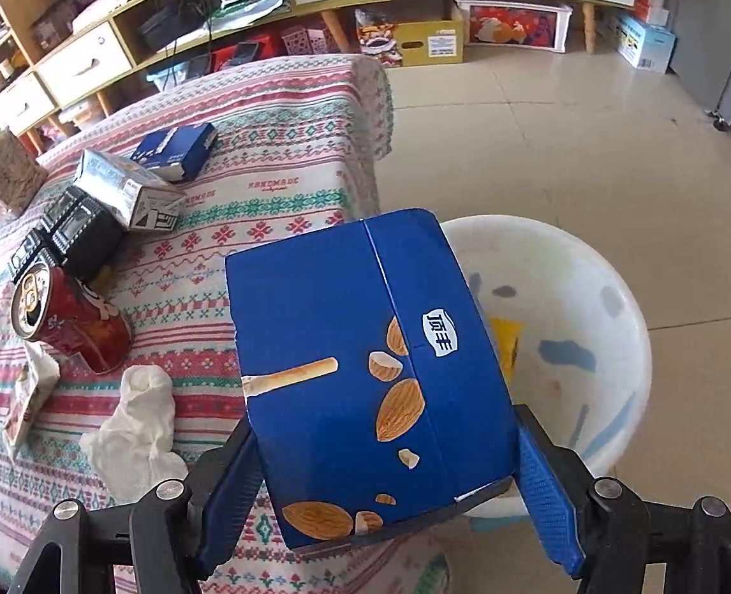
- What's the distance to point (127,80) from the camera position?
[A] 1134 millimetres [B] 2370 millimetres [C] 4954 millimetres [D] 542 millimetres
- A
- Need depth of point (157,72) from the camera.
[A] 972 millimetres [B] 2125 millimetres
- A
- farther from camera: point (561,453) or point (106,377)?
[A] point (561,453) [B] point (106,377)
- B
